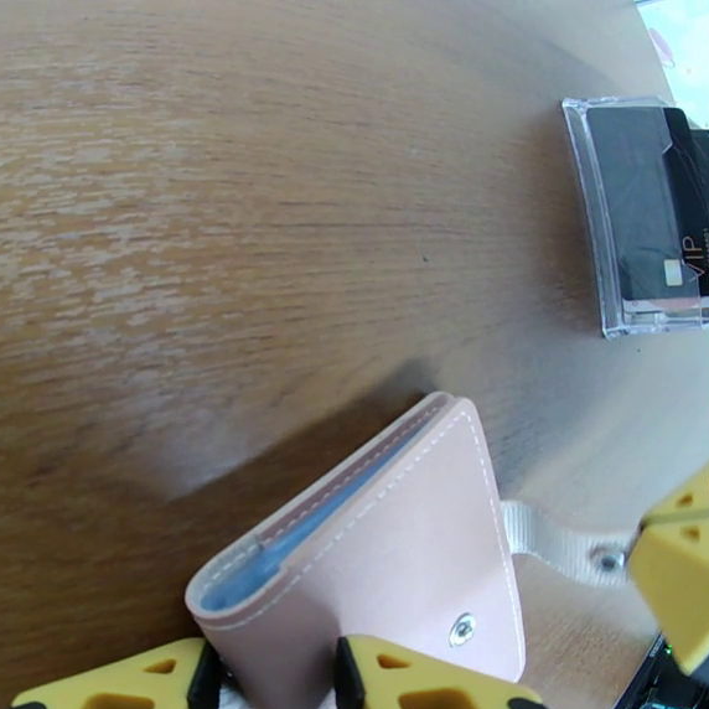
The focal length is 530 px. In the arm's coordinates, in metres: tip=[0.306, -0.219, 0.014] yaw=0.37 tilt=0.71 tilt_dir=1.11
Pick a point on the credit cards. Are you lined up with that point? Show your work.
Credit cards: at (677, 206)
Spot straight below the gripper: (297, 647)
Error right in the picture: about 0.164 m
Error up in the picture: about 0.122 m
Picture right, in the arm's axes = (cos(yaw), sin(yaw)) = (cos(0.37), sin(0.37)) = (0.932, 0.362)
Picture up, in the arm's axes = (-sin(yaw), cos(yaw)) = (-0.362, 0.932)
Move = error right * picture right + error up * picture up = 0.164 * (0.932, 0.362) + 0.122 * (-0.362, 0.932) = (0.109, 0.173) m
Goal = tip + move = (0.306, -0.219) + (0.109, 0.173) = (0.415, -0.046) m
Length of the move = sqrt(0.109^2 + 0.173^2) = 0.204 m
Lined up (within 0.02 m)? 0.204 >= 0.02, so no
